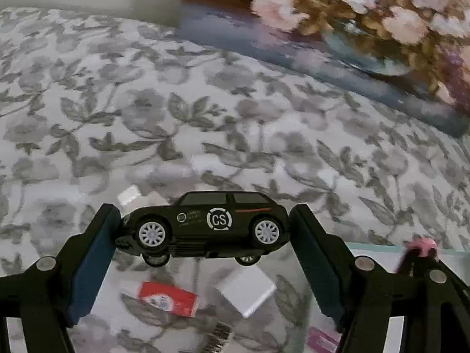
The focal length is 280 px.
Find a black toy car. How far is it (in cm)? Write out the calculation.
Pixel: (242, 225)
Opposite edges: (201, 191), (202, 257)
Span in pixels = sqrt((202 - 201)^2 + (257 - 191)^2) = 66 px
Real span: about 2.6 cm
Depth = focal length * real span / span in pixels = 280 * 2.6 / 66 = 11.0 cm
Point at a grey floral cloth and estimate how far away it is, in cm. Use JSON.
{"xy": [53, 111], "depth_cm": 34.7}
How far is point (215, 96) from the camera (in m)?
0.382
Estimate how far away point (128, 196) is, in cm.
26.0
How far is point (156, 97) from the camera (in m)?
0.373
